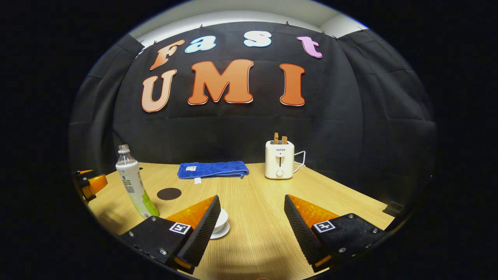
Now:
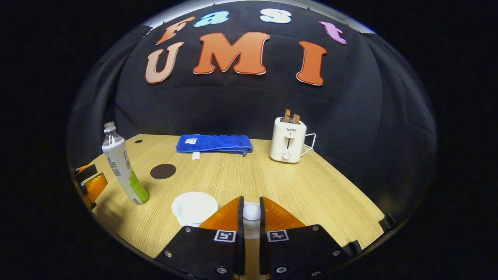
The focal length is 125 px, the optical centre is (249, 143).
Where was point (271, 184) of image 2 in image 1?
[270, 197]
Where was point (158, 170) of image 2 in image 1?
[164, 193]
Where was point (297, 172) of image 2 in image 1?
[292, 185]
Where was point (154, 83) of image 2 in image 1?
[151, 112]
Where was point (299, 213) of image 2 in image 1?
hidden
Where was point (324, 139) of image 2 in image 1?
[313, 154]
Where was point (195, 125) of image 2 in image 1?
[192, 155]
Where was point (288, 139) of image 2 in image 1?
[279, 158]
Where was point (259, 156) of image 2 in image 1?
[256, 177]
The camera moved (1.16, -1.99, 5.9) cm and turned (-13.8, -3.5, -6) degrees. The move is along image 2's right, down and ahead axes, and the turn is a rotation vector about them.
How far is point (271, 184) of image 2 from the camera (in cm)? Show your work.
Same point in image 1: (270, 197)
Lens distortion: too large to triangulate
Depth: about 35.3 cm
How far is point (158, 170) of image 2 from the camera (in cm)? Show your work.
Same point in image 1: (164, 193)
Lens distortion: too large to triangulate
Depth: about 33.4 cm
